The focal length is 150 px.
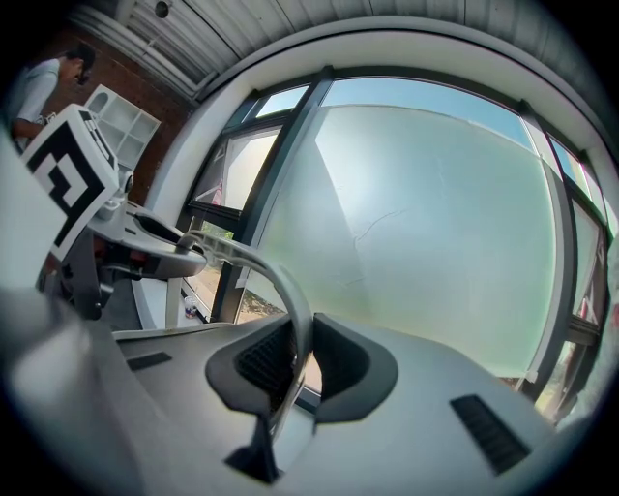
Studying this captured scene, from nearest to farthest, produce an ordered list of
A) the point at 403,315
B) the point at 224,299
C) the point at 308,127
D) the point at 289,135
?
the point at 403,315 < the point at 224,299 < the point at 289,135 < the point at 308,127

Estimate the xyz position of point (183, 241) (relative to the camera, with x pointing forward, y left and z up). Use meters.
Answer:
(0.132, 0.139, 0.003)

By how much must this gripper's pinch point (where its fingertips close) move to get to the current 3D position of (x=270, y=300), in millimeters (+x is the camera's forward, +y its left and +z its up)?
(546, 176, -215)

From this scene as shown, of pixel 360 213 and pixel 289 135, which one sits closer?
pixel 360 213

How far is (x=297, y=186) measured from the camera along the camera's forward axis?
0.726m

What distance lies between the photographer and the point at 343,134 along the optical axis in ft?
2.232

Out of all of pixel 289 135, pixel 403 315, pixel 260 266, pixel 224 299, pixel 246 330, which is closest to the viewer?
pixel 246 330

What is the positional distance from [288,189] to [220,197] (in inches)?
37.80

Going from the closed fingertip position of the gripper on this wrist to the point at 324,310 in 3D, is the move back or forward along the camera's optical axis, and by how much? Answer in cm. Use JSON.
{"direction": "forward", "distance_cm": 44.4}

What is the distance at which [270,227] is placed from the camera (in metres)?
0.741

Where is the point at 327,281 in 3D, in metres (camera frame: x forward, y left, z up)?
(0.572, -0.075, -0.150)

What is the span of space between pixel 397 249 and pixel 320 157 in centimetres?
58.9

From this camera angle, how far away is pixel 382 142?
58.5cm

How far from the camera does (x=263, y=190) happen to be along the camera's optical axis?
0.679 meters

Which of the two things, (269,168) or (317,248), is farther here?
(269,168)

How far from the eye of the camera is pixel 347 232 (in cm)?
58.1

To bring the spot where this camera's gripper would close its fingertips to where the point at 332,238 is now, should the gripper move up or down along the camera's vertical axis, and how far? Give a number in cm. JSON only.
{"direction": "up", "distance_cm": 7.5}

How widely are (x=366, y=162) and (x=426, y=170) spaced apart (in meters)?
0.273

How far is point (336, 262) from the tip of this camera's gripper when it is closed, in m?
0.484

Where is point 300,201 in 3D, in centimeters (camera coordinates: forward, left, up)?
(70.1, 4.2, 21.3)

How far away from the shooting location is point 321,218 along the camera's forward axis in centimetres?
63.8

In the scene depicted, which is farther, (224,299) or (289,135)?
(289,135)

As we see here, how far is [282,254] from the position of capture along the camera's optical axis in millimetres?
679

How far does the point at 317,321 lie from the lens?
89mm

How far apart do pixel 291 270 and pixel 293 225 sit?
0.703 feet

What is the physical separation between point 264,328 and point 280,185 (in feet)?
2.600

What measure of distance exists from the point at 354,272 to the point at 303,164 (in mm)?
620
